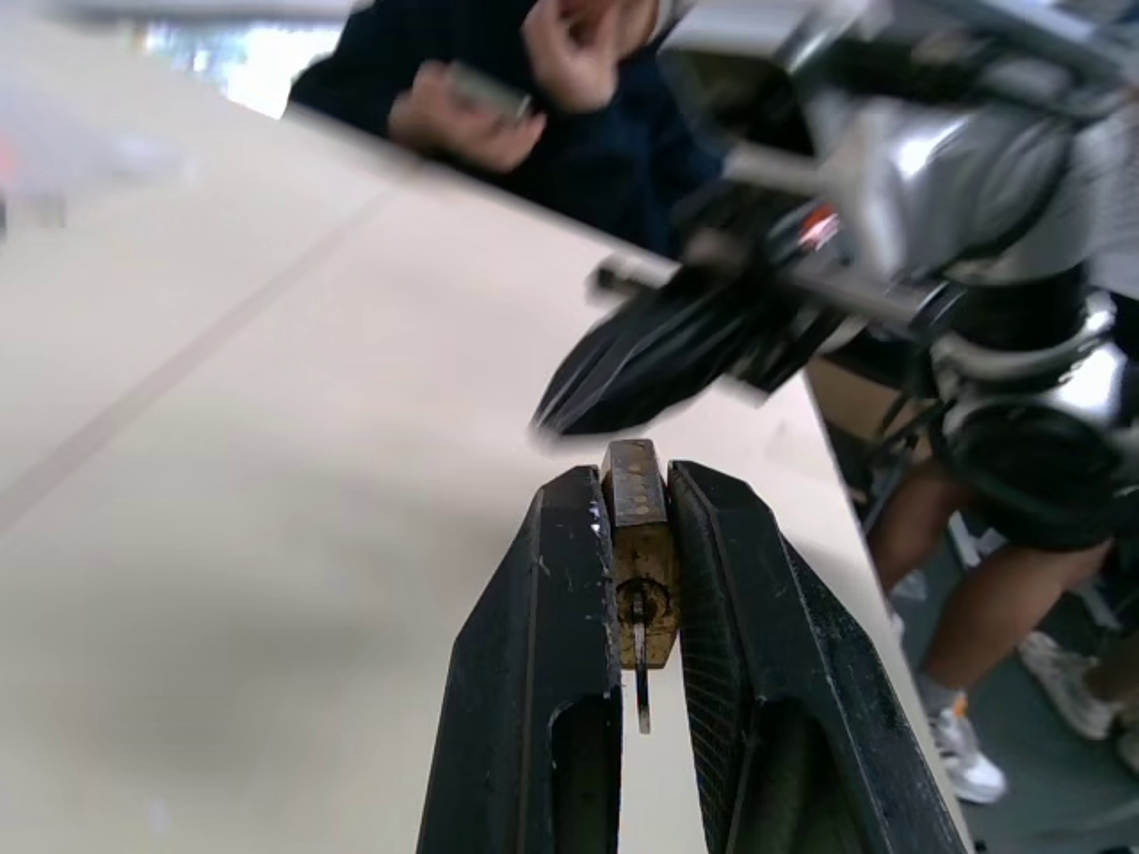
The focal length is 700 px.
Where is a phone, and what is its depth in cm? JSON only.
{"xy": [472, 84], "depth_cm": 59.8}
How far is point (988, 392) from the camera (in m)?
0.294
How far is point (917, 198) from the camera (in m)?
0.181
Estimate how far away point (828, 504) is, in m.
0.429
